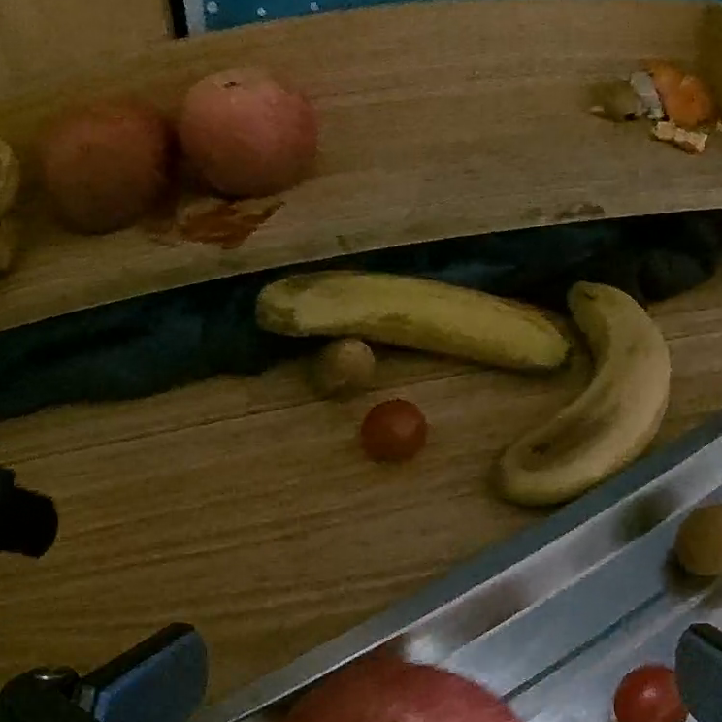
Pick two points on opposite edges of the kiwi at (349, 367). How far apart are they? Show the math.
Real size ≈ 2.6 cm
Endpoints: (314, 367), (374, 367)
Size in the image = 374 − 314 = 60 px
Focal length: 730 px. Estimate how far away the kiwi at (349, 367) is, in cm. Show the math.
Depth = focal length × real size ÷ size in the image = 730 × 2.6 ÷ 60 = 31.6 cm
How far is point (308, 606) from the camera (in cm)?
25.7
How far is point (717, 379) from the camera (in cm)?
32.4
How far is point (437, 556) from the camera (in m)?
0.269
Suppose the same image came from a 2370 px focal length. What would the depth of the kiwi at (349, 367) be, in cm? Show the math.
Depth = focal length × real size ÷ size in the image = 2370 × 2.6 ÷ 60 = 102.7 cm
